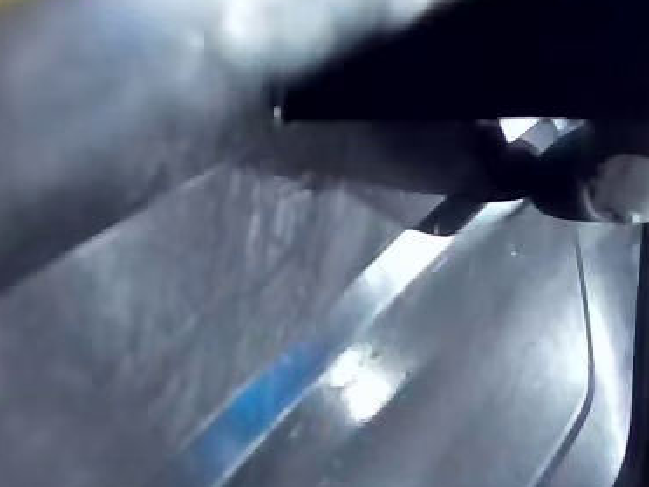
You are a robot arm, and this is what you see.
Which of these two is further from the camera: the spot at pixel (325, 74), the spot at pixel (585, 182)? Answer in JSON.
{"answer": "spot at pixel (585, 182)"}
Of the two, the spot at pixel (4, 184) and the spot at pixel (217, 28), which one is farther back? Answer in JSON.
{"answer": "spot at pixel (4, 184)"}
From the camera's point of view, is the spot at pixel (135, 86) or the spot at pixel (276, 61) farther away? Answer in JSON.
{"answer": "spot at pixel (135, 86)"}
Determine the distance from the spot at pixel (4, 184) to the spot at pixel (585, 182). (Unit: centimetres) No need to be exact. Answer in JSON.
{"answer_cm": 10}
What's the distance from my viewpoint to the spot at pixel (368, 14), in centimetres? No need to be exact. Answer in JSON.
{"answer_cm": 6}
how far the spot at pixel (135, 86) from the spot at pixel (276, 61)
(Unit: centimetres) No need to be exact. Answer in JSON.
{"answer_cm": 4}
